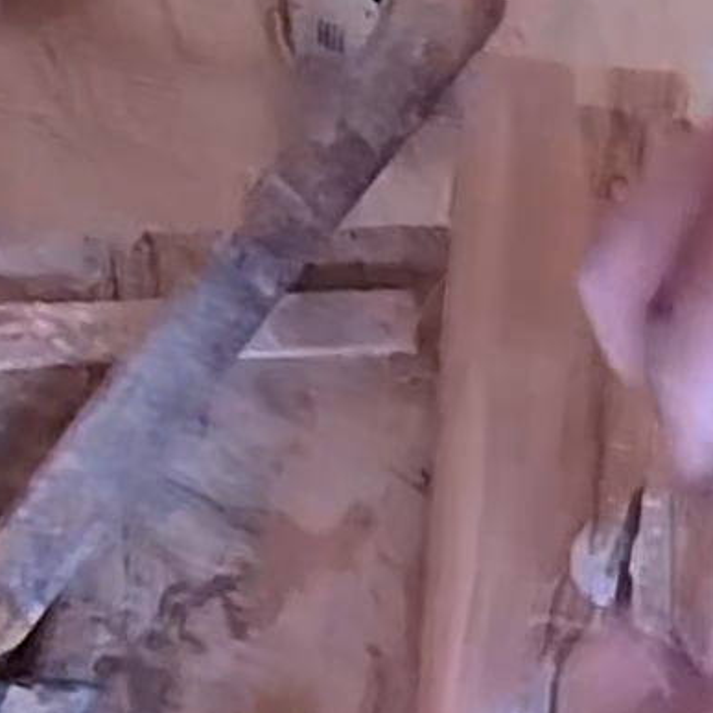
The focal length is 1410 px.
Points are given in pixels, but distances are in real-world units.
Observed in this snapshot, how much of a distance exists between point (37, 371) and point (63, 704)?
0.113m

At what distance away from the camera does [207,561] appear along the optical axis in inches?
18.69

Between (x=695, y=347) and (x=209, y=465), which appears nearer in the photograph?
(x=695, y=347)

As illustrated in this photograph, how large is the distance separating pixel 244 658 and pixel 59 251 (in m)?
0.155

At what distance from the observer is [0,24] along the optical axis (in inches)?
49.26

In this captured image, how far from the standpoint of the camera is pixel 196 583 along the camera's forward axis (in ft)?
1.551

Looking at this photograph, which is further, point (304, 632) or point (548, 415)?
point (304, 632)

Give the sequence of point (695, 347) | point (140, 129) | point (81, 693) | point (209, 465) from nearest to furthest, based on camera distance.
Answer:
point (695, 347), point (81, 693), point (209, 465), point (140, 129)

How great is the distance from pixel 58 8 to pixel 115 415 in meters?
0.894

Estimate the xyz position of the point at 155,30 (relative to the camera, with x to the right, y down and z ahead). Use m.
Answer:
(-0.183, -0.298, 1.267)

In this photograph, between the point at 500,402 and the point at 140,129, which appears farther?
the point at 140,129

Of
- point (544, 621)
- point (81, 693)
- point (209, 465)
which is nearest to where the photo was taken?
point (544, 621)

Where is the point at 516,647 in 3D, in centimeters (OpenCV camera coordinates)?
(4.4, 8.0, 39.6)

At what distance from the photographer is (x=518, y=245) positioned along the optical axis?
42.2cm

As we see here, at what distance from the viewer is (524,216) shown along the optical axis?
1.380ft

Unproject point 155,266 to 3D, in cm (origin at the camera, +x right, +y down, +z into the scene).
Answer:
(-7.0, -3.2, 49.0)

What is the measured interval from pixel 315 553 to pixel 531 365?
0.354 ft

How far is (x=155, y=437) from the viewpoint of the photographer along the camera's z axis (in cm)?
45.5

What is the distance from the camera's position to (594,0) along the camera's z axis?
4.258ft

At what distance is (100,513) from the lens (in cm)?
45.0

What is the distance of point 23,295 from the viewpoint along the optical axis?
0.492 metres

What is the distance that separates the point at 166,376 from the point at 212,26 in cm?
88.4

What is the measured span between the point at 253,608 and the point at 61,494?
2.97 inches
